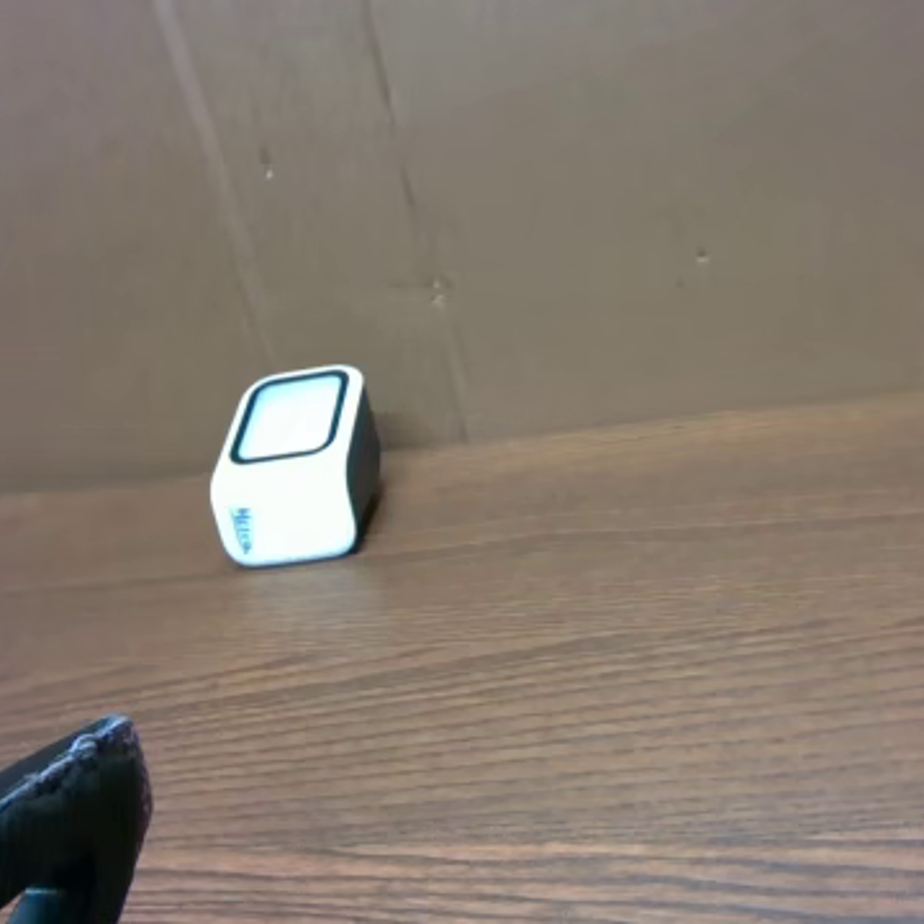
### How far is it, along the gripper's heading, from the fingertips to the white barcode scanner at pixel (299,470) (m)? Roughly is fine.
0.39

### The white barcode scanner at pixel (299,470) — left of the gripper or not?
Yes.

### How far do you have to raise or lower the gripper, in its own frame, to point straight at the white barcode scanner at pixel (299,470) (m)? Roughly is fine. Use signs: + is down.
0.15

